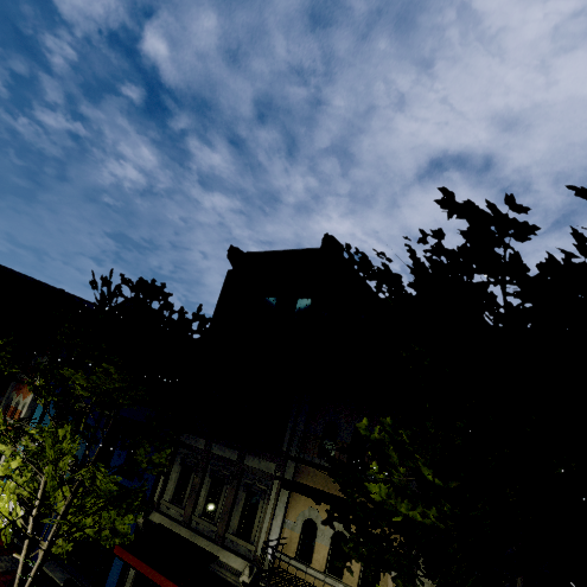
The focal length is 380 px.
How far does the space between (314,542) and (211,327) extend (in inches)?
348

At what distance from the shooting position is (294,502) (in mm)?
11161

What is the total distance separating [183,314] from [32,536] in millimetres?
8127

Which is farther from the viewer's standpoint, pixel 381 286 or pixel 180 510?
pixel 180 510

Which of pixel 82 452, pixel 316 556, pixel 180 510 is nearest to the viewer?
pixel 316 556

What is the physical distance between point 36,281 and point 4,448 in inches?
919

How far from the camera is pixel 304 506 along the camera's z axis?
10.9 meters

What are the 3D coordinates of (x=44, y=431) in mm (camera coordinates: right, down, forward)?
(-7056, 3922, 10779)

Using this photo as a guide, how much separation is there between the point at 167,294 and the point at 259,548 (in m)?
8.14

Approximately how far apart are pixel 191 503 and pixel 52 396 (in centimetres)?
573

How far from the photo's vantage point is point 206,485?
42.7ft

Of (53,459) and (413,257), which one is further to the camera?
(53,459)

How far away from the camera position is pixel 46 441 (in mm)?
10692

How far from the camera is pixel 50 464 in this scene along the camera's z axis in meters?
10.7

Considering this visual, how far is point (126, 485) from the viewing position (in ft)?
48.7

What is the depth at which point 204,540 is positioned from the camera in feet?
38.9

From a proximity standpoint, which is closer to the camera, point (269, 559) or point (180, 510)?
point (269, 559)

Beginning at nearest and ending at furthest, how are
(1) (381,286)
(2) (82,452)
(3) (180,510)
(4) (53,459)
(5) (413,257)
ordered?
(1) (381,286), (5) (413,257), (4) (53,459), (3) (180,510), (2) (82,452)

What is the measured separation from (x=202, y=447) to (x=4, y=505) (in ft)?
18.6

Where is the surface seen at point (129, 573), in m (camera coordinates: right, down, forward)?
(-5.77, 9.90, 13.08)

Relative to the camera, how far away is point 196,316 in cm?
1526

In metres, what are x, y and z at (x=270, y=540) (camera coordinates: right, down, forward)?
(-0.62, 6.85, 10.21)

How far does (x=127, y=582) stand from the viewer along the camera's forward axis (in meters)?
13.0
